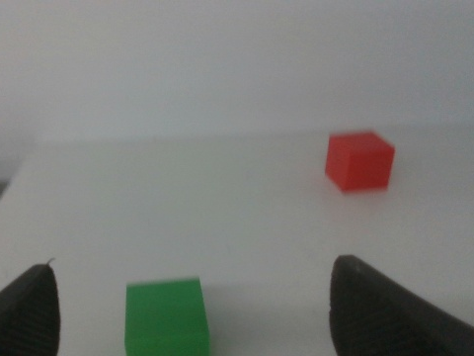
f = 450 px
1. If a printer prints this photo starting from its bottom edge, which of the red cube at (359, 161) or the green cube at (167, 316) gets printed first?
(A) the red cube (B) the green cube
B
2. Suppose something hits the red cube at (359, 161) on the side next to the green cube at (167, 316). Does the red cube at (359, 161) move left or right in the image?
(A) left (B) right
B
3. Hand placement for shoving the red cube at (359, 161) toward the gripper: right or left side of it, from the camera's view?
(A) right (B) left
A
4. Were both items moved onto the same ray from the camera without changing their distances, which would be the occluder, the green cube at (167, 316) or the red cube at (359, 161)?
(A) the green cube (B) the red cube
A
